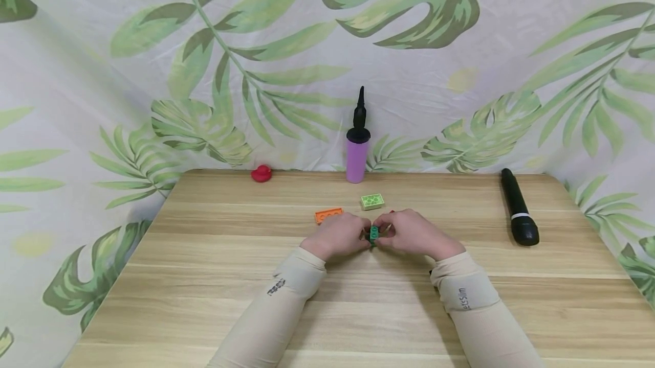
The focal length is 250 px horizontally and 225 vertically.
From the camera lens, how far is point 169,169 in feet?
2.112

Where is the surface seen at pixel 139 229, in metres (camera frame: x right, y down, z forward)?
(-0.467, 0.118, 0.579)

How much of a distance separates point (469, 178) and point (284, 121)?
0.509 m

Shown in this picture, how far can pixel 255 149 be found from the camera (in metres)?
0.589

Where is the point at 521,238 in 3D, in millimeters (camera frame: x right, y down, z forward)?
(377, 124, 513)

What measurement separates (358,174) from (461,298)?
0.362 meters

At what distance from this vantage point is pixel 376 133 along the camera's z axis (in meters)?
0.553

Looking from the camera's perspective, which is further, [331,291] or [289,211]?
[289,211]

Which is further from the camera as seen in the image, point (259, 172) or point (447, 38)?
point (259, 172)

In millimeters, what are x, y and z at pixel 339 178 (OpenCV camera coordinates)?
(-1, -18, 673)

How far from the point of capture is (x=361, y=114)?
486mm

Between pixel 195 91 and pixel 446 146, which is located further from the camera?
pixel 446 146

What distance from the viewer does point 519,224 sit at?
0.528 m

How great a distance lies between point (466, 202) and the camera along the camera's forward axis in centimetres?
61.8

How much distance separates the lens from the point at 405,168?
66.7 centimetres

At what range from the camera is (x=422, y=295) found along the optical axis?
46.5cm

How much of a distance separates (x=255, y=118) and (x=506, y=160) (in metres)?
0.618

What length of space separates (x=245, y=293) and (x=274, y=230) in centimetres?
14.6

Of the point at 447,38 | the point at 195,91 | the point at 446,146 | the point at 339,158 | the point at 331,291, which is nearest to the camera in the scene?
the point at 447,38

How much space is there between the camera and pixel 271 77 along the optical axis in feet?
1.383

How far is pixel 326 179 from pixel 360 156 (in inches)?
5.47

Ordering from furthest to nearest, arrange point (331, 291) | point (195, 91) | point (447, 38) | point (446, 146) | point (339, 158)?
point (339, 158)
point (446, 146)
point (331, 291)
point (195, 91)
point (447, 38)

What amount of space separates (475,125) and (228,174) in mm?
613
